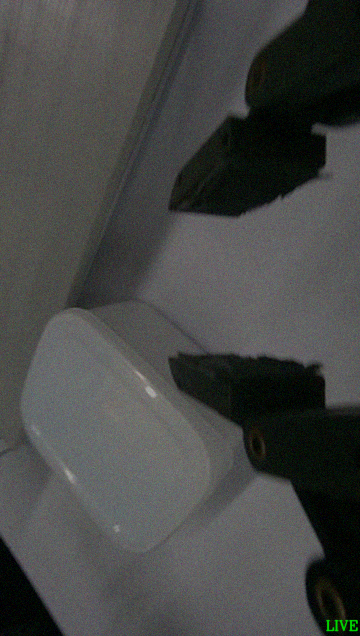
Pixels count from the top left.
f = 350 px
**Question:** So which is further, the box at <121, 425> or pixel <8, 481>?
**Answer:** pixel <8, 481>

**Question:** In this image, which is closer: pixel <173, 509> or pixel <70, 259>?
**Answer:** pixel <173, 509>

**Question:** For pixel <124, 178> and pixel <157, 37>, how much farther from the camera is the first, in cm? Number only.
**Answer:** 4.3

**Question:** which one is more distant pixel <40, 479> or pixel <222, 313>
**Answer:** pixel <40, 479>

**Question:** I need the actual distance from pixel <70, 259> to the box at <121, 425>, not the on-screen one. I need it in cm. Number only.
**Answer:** 12.6

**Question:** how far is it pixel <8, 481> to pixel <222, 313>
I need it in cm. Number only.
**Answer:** 33.9

